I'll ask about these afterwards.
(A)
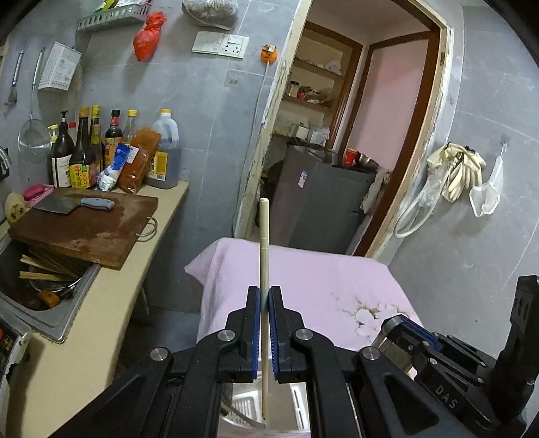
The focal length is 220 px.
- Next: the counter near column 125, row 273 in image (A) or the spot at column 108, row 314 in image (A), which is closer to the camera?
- the spot at column 108, row 314 in image (A)
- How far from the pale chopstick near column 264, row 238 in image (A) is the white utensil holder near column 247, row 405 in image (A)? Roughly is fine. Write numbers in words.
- two hundred sixteen millimetres
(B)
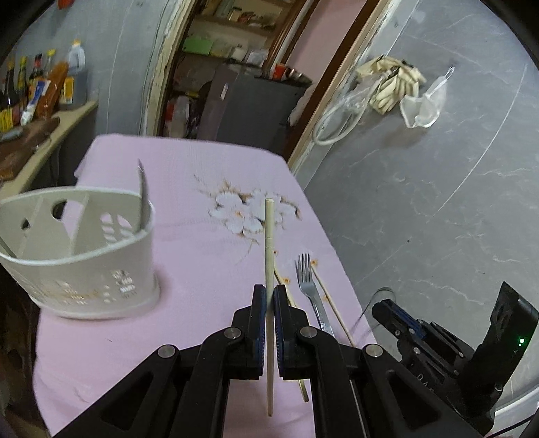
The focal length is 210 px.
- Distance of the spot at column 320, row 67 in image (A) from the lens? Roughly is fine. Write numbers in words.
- one thousand six hundred twenty-seven millimetres
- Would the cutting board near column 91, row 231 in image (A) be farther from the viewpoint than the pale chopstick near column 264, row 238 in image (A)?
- yes
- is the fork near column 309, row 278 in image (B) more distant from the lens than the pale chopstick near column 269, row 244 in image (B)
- yes
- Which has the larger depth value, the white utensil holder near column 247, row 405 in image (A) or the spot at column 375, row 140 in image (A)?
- the spot at column 375, row 140 in image (A)
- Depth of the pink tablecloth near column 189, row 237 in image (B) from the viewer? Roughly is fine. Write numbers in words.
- two hundred ninety millimetres
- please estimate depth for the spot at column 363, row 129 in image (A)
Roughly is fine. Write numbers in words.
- one thousand five hundred sixty-eight millimetres
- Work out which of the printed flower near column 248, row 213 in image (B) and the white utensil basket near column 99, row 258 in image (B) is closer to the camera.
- the white utensil basket
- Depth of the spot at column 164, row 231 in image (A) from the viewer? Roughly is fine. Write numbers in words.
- four hundred sixty-one millimetres
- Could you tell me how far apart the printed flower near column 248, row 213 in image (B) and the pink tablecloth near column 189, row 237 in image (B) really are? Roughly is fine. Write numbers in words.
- one hundred twenty-three millimetres
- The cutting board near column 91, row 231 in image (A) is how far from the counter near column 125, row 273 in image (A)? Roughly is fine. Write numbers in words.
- one hundred thirty millimetres
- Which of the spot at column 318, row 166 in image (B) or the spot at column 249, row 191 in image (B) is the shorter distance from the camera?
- the spot at column 249, row 191 in image (B)
